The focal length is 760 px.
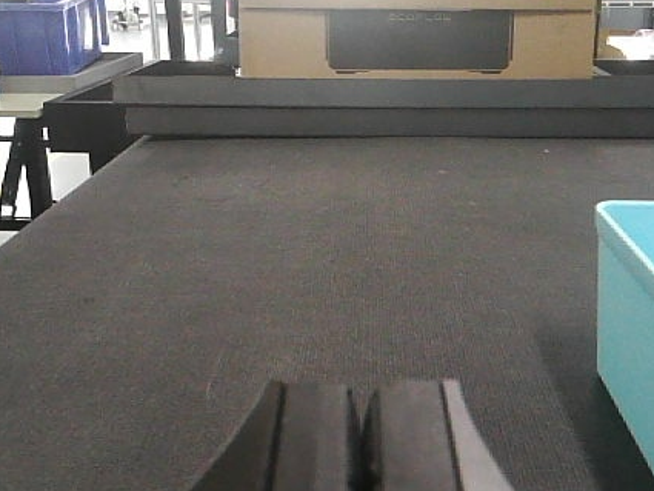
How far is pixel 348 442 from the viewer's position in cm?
9.1

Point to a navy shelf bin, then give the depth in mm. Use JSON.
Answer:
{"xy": [2, 33], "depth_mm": 1547}

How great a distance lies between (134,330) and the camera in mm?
519

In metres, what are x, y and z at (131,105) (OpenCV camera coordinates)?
(-0.261, -0.187, 1.019)

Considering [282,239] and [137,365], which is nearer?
[137,365]

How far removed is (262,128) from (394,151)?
0.617ft

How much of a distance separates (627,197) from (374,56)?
1.276ft

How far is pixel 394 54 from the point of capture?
990mm

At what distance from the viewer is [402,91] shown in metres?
0.962

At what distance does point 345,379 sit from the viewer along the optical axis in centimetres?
45.4

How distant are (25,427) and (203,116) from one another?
0.649 m

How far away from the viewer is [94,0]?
1.807 metres

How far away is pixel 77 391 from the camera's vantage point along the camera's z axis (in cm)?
44.9

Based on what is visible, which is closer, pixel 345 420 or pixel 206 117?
pixel 345 420

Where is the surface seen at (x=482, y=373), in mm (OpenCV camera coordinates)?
(92, 76, 455)

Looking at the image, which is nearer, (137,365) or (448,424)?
(448,424)

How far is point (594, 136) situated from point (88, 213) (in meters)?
0.635

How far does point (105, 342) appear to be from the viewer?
506 millimetres
